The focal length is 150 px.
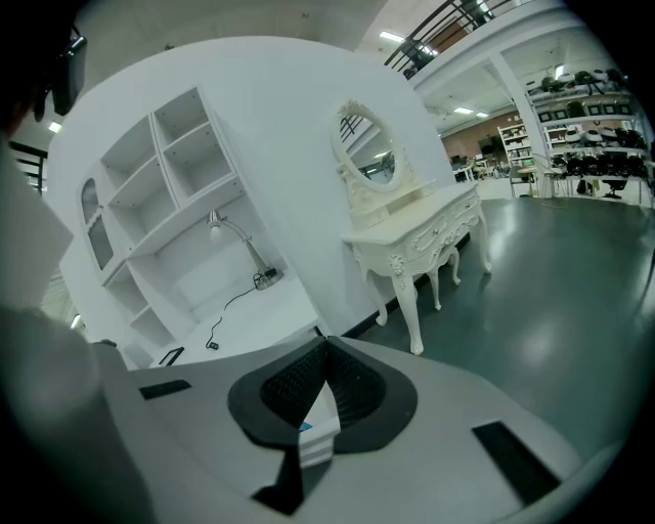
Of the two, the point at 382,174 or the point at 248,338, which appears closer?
the point at 248,338

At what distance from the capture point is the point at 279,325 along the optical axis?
0.382 m

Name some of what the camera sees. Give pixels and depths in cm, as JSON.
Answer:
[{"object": "white dressing table", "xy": [415, 230], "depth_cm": 59.8}]

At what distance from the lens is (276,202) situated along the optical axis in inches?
31.74

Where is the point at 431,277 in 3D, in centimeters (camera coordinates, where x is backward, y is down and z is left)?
(-88.8, 11.1, -67.6)

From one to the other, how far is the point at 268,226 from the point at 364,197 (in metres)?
0.645

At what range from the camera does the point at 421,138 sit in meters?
1.038

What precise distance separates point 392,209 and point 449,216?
1.133ft

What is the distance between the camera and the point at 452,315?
86.2cm

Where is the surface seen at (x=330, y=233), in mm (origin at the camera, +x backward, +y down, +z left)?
(-940, -166, -17)

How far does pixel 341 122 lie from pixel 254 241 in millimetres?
955

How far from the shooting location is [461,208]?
712mm

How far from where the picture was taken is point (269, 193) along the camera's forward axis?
2.575 feet

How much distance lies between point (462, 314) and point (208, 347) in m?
1.386

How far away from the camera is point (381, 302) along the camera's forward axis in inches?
41.96

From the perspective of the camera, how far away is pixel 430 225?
0.627 meters

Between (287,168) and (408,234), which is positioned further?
(287,168)

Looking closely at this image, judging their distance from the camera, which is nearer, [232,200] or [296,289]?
[296,289]
